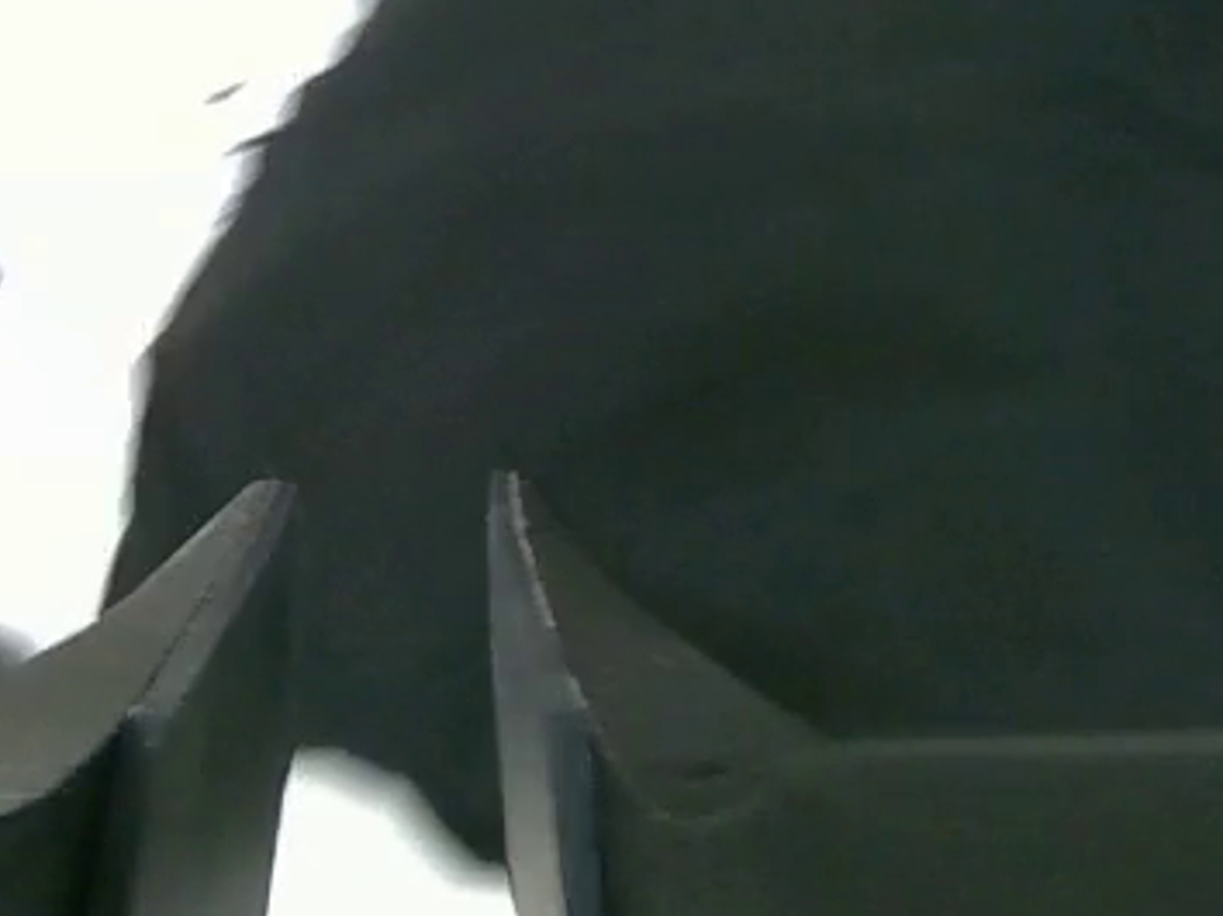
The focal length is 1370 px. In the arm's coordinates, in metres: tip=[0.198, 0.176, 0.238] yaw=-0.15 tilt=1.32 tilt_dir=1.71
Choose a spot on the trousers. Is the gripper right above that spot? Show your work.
Trousers: pixel (955, 112)
Where the gripper would land: (1104, 610)
Gap right in the image ~ -0.006 m
Gap up in the image ~ 0.101 m
Image right, in the arm's axes = (cos(yaw), sin(yaw)) = (cos(-0.15), sin(-0.15)) = (0.989, -0.149)
Image up, in the arm's axes = (-sin(yaw), cos(yaw)) = (0.149, 0.989)
Move = gap right * image right + gap up * image up = -0.006 * (0.989, -0.149) + 0.101 * (0.149, 0.989) = (0.009, 0.101) m
New position = tip + move = (0.198, 0.176) + (0.009, 0.101) = (0.207, 0.277) m
Distance to move = sqrt(0.009**2 + 0.101**2) = 0.101 m
Lined up (within 0.02 m)? 0.101 >= 0.02, so no
